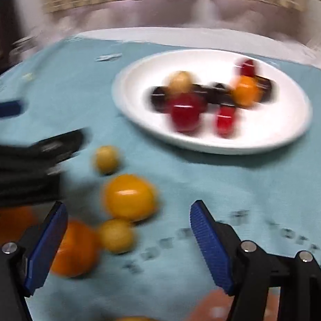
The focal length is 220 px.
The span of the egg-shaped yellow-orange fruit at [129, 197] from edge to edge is 0.04m.
